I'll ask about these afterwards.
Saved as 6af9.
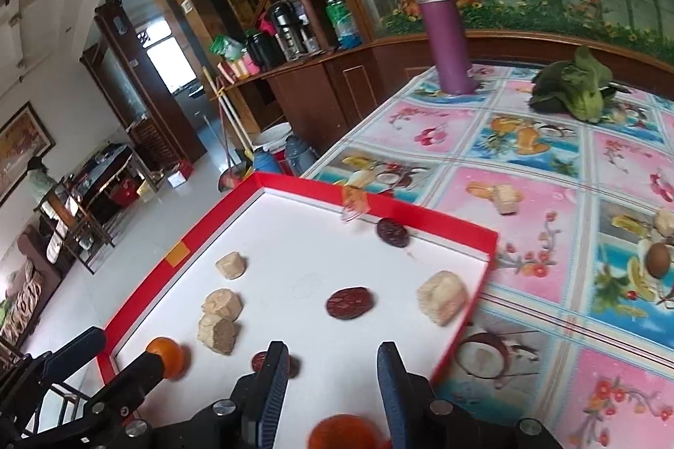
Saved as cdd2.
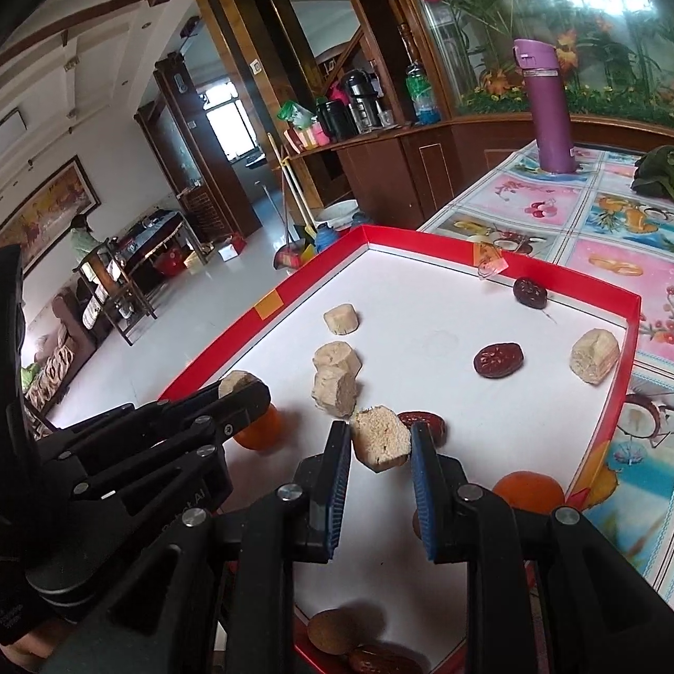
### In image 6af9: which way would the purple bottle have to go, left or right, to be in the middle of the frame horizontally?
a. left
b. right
a

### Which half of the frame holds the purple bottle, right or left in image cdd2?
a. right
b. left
a

